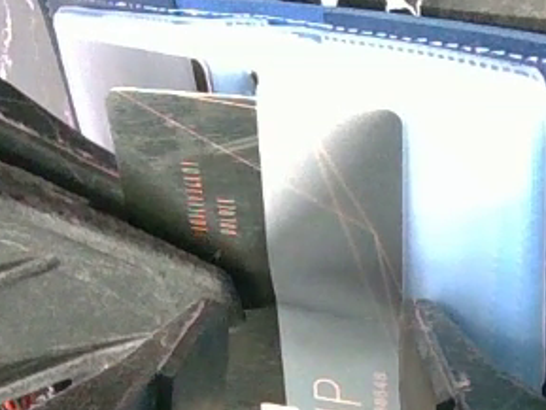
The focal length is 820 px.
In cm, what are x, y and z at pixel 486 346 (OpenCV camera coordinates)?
(3.6, 2.4, 13.5)

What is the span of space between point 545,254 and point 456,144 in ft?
0.071

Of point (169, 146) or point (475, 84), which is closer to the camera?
point (475, 84)

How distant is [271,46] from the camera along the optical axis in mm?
149

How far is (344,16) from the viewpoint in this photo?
14.0 cm

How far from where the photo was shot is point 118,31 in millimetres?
190

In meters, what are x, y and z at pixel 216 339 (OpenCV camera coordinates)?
(-0.009, 0.023, 0.141)

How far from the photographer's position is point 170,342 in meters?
0.120

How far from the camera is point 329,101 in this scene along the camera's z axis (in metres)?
0.137

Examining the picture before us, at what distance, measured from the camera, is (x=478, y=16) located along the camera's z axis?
0.121m

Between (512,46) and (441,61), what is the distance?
12mm

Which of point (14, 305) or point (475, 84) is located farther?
point (14, 305)

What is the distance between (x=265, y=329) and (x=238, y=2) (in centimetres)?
6.5

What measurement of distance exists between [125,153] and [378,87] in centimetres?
4.9

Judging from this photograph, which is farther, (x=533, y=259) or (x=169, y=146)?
(x=169, y=146)

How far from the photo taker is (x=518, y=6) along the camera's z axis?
115 mm

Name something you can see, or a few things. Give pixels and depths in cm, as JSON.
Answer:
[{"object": "grey credit card", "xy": [342, 269], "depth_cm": 15.0}]

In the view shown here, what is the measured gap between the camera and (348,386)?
0.544 feet
